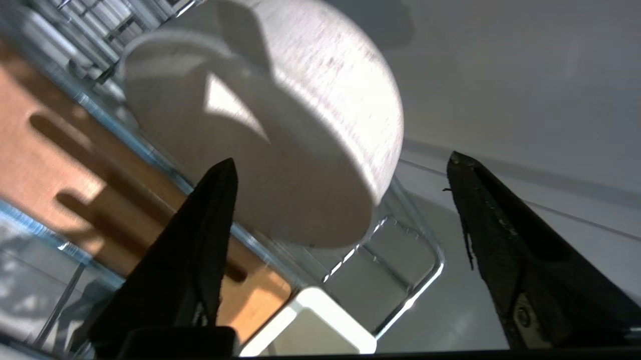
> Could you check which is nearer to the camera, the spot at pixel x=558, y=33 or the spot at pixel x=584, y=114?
The spot at pixel x=558, y=33.
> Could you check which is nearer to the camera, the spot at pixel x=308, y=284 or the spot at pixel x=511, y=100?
The spot at pixel x=308, y=284.
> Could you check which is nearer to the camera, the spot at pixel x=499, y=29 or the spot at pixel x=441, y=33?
The spot at pixel x=499, y=29.
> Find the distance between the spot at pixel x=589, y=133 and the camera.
Around 0.213 meters.
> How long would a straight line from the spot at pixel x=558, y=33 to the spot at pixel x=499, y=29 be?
Around 0.034 meters.
